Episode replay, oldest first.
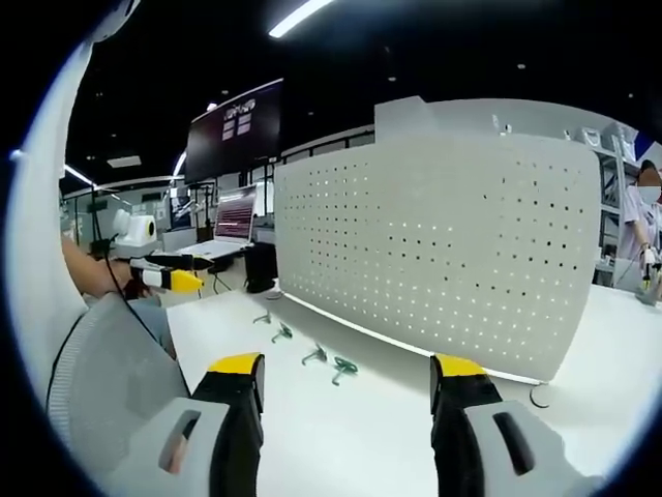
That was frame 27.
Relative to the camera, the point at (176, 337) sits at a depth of 357 millimeters.
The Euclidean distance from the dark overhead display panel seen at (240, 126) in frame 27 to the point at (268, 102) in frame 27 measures 151 millimeters.
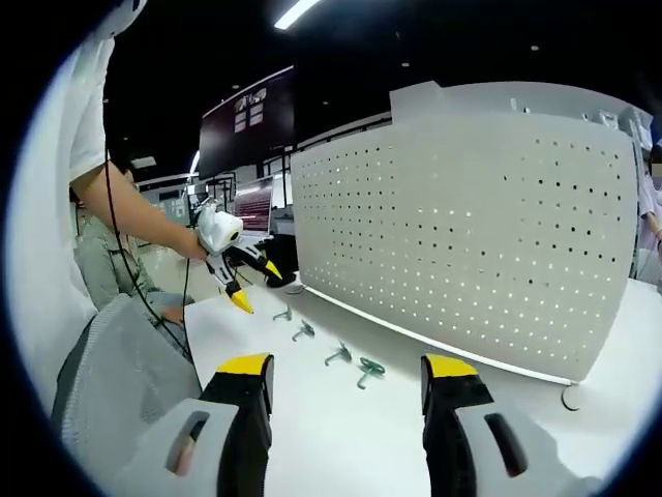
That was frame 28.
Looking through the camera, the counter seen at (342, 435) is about 192 millimeters away.
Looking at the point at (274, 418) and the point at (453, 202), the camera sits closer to the point at (274, 418).
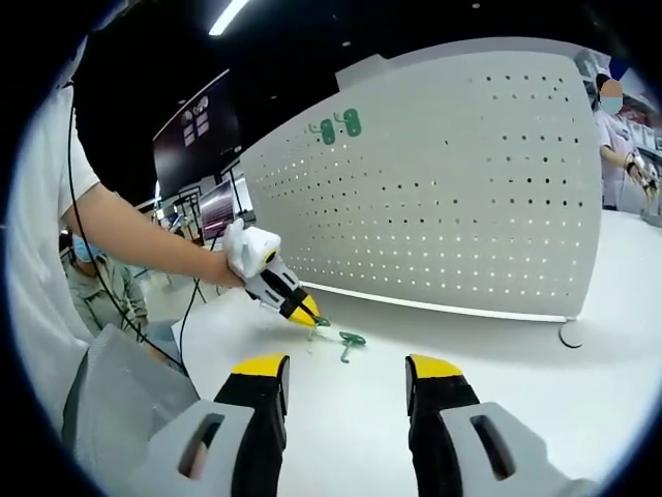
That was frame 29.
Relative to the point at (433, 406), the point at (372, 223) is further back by 285 millimeters.
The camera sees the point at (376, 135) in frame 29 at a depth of 276 millimeters.
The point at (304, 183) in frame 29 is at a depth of 399 millimeters.
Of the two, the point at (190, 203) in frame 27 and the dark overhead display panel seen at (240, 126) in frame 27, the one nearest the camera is the dark overhead display panel seen at (240, 126) in frame 27.
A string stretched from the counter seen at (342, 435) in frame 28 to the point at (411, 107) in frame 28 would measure 3243 millimeters.
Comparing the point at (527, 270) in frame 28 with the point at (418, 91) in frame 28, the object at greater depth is the point at (418, 91) in frame 28.
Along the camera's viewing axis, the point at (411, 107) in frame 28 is 2388 millimeters out.
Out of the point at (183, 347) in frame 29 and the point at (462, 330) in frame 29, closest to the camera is the point at (462, 330) in frame 29.
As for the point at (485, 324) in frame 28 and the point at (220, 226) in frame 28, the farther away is the point at (220, 226) in frame 28.
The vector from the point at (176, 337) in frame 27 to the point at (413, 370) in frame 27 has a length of 492 millimeters.
